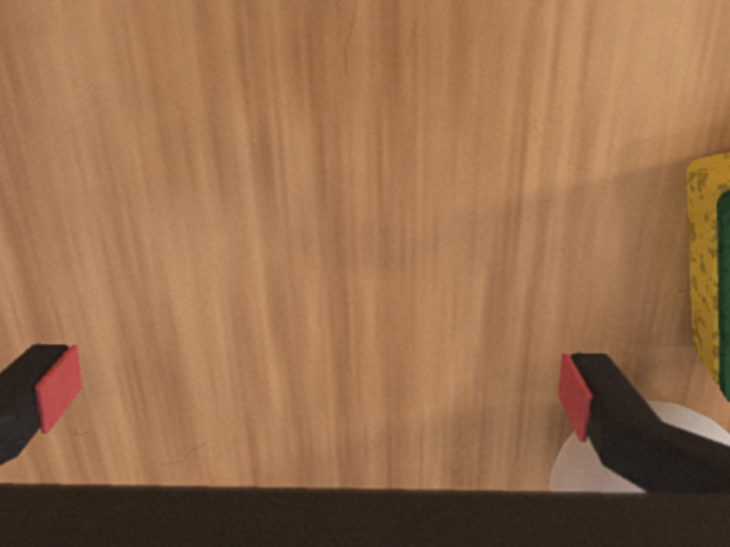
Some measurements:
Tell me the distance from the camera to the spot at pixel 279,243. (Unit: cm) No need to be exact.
21 centimeters
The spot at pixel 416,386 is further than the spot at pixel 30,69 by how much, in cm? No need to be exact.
5 centimeters
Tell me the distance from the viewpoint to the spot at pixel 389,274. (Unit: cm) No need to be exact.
21 centimeters
